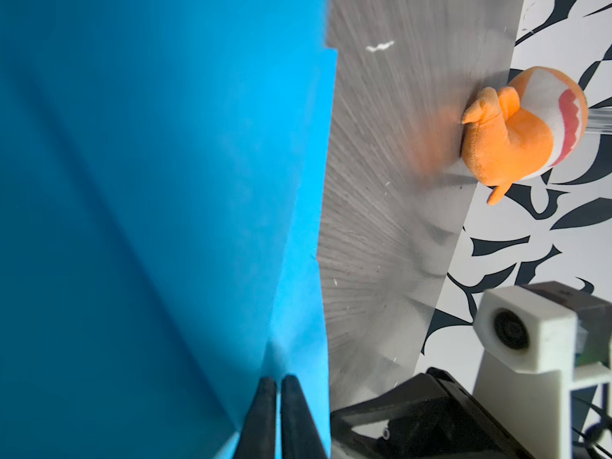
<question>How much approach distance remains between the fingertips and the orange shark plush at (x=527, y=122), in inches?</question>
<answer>Around 9.9 inches.</answer>
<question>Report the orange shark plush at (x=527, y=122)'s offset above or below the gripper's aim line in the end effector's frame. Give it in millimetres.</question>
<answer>Up by 57 millimetres.</answer>
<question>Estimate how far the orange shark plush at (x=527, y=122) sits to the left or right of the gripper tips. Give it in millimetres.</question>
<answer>Right by 276 millimetres.</answer>
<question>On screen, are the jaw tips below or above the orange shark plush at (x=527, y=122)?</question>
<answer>Below.</answer>
